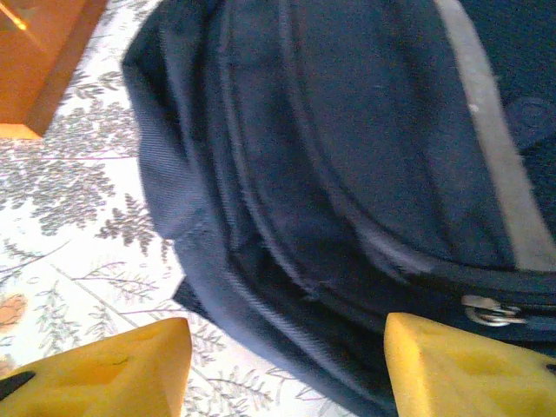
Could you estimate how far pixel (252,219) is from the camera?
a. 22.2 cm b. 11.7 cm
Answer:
b
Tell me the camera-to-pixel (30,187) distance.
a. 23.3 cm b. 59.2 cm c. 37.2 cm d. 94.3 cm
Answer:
a
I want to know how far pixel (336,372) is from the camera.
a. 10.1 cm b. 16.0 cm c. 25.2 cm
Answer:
a
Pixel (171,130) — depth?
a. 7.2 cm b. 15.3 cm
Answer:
b
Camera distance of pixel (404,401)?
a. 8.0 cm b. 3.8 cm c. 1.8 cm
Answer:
a
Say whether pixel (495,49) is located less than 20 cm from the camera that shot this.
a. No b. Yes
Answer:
b
